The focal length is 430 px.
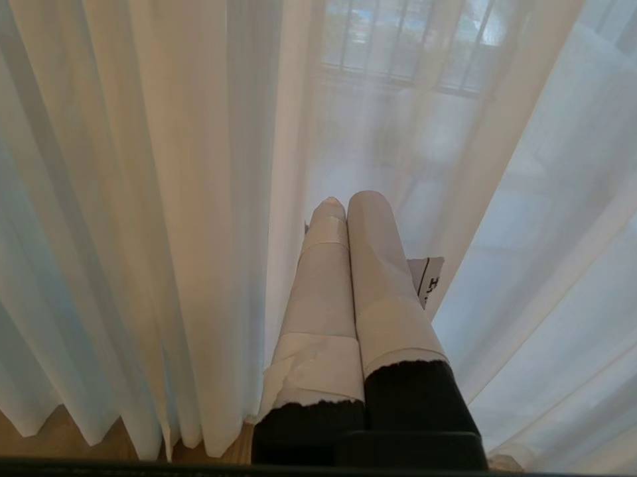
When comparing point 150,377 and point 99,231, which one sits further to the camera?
point 150,377

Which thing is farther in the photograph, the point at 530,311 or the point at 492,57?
the point at 530,311

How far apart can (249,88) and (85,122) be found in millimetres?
170

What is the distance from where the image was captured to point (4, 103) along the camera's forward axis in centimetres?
39.7

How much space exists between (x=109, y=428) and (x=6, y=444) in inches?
9.45

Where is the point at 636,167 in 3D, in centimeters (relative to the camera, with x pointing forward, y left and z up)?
(46.5, -34.7, 7.7)

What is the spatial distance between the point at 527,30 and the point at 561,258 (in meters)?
0.303

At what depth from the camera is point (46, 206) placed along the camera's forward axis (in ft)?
1.573

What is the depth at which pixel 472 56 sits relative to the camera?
41.1 cm

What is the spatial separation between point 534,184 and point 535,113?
94mm

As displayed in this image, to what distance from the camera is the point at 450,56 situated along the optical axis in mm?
414

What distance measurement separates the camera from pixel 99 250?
539mm

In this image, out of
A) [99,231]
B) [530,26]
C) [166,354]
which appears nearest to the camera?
[530,26]

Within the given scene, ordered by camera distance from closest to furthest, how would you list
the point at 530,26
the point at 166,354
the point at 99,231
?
1. the point at 530,26
2. the point at 99,231
3. the point at 166,354

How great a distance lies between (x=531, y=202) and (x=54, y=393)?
1134mm

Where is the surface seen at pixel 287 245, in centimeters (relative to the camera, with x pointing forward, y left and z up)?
(57.9, 4.2, -0.9)

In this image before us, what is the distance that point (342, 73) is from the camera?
0.439m

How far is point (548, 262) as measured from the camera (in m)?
0.565

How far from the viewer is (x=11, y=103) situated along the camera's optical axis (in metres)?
0.398

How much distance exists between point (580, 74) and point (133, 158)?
1.523ft

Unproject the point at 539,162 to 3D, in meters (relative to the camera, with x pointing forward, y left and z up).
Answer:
(0.483, -0.249, 0.086)

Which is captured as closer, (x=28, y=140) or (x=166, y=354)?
(x=28, y=140)

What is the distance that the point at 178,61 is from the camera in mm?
393
